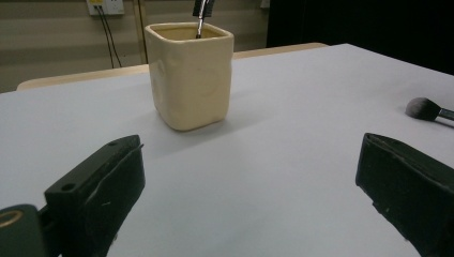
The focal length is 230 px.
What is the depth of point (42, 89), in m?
0.35
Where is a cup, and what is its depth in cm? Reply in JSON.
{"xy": [190, 75], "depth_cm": 24.0}
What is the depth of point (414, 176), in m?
0.07
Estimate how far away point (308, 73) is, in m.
0.47
